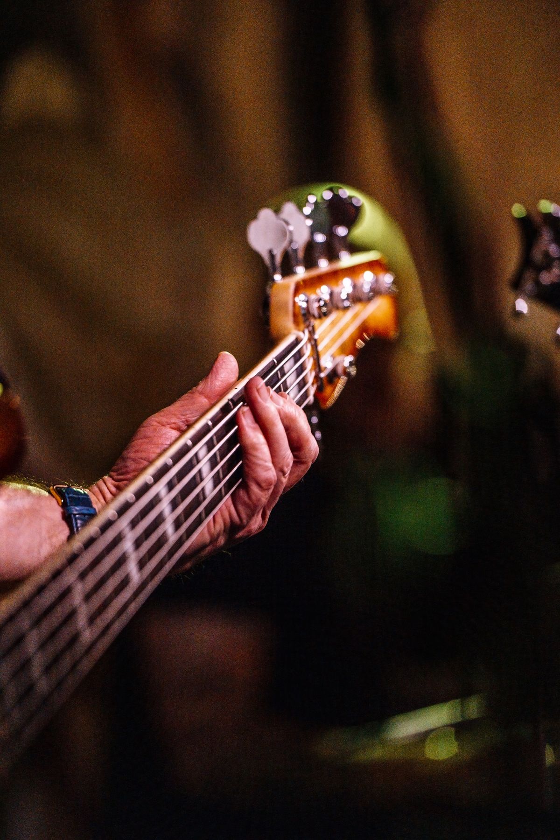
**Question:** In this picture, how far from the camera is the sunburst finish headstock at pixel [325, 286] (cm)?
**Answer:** 61.4

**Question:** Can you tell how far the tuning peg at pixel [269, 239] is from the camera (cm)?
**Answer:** 59.4

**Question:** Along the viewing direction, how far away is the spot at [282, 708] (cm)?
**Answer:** 80.9

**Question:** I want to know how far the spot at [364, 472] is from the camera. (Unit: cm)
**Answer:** 82.7

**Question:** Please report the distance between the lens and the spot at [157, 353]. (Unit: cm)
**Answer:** 79.6

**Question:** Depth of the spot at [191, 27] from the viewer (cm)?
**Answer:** 75.7

